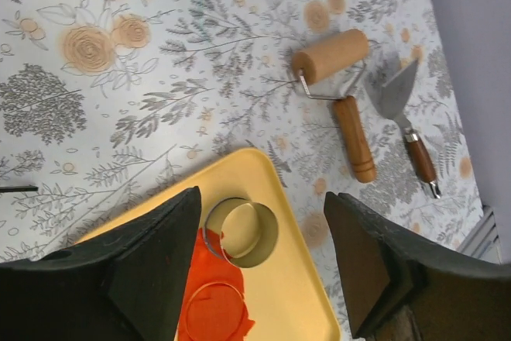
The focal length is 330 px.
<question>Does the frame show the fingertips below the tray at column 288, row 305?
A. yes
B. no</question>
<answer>B</answer>
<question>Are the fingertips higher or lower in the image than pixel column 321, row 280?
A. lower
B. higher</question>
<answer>B</answer>
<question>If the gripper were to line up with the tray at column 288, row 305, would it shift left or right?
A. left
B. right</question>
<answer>B</answer>
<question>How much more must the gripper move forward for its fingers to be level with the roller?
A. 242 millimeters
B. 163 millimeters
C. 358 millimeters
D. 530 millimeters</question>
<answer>A</answer>
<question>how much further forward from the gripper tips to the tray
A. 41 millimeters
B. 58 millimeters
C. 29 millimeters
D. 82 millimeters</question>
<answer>A</answer>
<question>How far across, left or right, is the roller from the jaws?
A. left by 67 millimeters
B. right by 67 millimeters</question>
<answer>B</answer>
